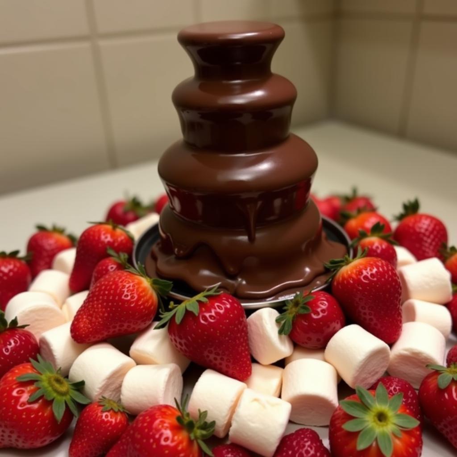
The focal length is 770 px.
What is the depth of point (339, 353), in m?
0.354
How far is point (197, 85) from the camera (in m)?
0.371
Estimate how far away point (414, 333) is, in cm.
37.3
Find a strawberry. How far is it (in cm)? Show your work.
Location: (118, 305)
Edges: (72, 334), (164, 280)
Apparent size = sqrt((164 - 72)^2 + (334 - 280)^2) = 107 px
Real size ≈ 5.1 cm
Depth = focal length * real size / apparent size = 770 * 5.1 / 107 = 36.7 cm
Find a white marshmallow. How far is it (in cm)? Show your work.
Location: (216, 399)
Edges: (213, 370), (219, 437)
Apparent size = sqrt((219 - 213)^2 + (437 - 370)^2) = 67 px
Real size ≈ 3.0 cm
Depth = focal length * real size / apparent size = 770 * 3.0 / 67 = 34.5 cm
